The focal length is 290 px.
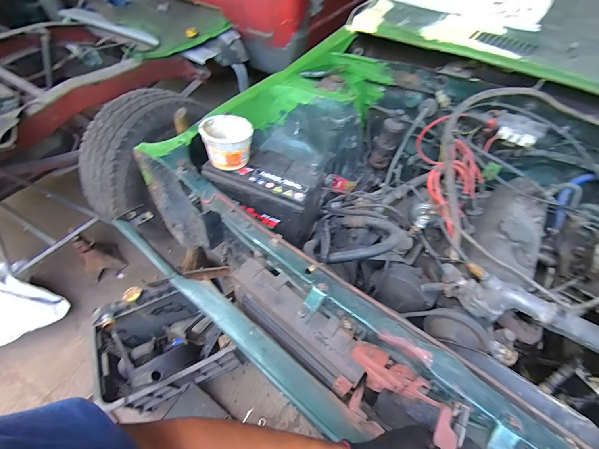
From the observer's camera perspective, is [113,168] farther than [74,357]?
No

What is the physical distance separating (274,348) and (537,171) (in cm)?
84.0

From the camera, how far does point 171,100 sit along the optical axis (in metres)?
1.380

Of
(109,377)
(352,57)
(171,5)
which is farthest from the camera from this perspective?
(171,5)

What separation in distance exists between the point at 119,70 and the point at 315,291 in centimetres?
172.3

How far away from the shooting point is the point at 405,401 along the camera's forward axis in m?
0.543

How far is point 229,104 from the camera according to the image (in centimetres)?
72.9

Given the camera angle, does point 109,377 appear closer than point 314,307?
No

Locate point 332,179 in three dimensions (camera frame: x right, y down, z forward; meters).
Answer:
(0.102, -0.135, 0.890)

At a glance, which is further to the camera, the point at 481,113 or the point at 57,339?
the point at 57,339

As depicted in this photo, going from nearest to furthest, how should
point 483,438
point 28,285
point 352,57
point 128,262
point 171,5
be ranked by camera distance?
1. point 483,438
2. point 352,57
3. point 28,285
4. point 128,262
5. point 171,5

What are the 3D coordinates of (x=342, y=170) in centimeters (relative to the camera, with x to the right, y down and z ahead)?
(14.0, -17.4, 94.9)

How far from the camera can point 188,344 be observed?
3.907ft

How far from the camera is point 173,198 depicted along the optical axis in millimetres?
750

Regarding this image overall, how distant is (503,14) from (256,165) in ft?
2.706

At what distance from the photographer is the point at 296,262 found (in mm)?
490

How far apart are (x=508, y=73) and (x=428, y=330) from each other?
674mm

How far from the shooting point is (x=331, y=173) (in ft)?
2.966

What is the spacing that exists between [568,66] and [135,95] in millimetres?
1567

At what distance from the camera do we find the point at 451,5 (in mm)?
886

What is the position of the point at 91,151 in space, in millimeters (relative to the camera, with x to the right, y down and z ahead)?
(-895, -314, 1268)

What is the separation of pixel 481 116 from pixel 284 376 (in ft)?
2.515

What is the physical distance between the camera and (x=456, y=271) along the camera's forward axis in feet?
1.895
